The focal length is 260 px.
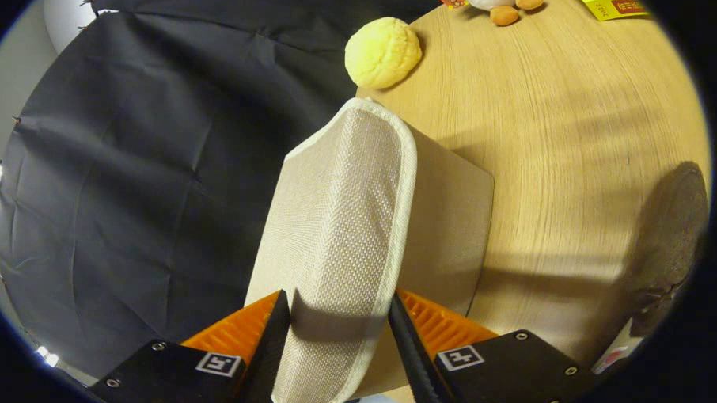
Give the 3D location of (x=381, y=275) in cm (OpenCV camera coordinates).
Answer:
(1.3, 4.6, 13.5)

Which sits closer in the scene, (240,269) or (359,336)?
(359,336)

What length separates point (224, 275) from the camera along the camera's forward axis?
75.2 centimetres

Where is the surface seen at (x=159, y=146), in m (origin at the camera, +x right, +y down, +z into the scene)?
(-0.647, -0.197, 0.649)

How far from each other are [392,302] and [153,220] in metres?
0.835

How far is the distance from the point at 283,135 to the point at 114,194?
2.147 feet

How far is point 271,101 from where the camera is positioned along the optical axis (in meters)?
0.851

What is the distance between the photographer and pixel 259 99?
83.4cm

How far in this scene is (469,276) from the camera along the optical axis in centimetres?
22.8

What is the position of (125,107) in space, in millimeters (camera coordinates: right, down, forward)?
(-804, -365, 566)

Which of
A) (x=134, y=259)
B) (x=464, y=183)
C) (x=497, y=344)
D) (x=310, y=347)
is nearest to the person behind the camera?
(x=497, y=344)

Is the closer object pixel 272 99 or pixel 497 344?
pixel 497 344

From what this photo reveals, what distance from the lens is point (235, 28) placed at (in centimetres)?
69.0

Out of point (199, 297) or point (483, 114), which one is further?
point (199, 297)

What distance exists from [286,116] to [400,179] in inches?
33.61

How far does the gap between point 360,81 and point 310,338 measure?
49.4 cm

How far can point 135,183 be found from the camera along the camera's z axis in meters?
0.605

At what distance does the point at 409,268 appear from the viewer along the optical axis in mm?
171

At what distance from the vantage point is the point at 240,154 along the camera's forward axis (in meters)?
0.788

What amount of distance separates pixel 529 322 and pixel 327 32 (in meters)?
1.054

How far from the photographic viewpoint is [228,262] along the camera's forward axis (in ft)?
2.503

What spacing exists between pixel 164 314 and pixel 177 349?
90.8cm

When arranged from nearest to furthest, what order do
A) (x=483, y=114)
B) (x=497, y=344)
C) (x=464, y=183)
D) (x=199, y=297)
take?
1. (x=497, y=344)
2. (x=464, y=183)
3. (x=483, y=114)
4. (x=199, y=297)
